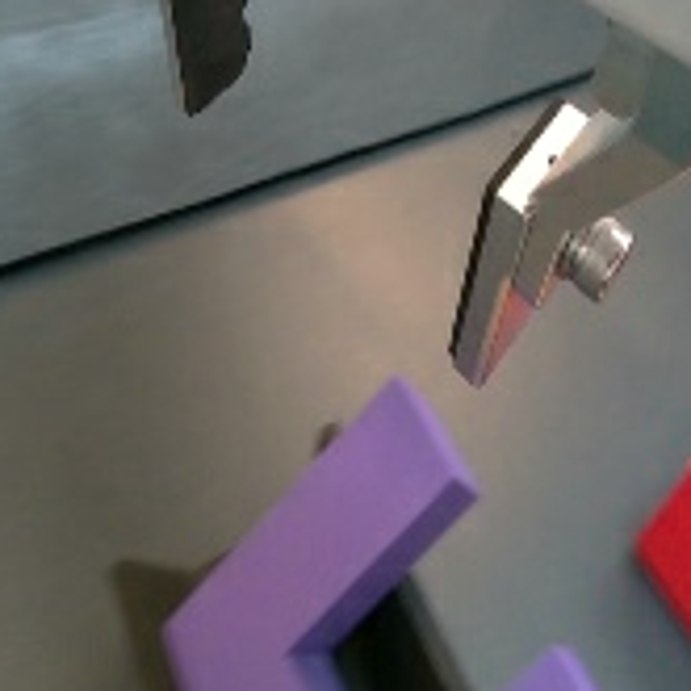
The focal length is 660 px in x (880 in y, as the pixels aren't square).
the spot at column 102, row 496/the spot at column 353, row 517 farther from lens - The spot at column 102, row 496
the spot at column 232, row 580 depth estimate - 20.4 cm
lens-to-spot at column 341, row 190 distance - 38.3 cm
the spot at column 349, row 328 distance from viewpoint - 33.1 cm
the spot at column 102, row 496 to the spot at column 349, row 328 straight line - 13.4 cm
the spot at column 529, row 119 observed depth - 45.3 cm
lens-to-spot at column 395, row 291 distance - 34.9 cm
direct distance the spot at column 341, row 190–the spot at column 529, row 119 - 15.4 cm
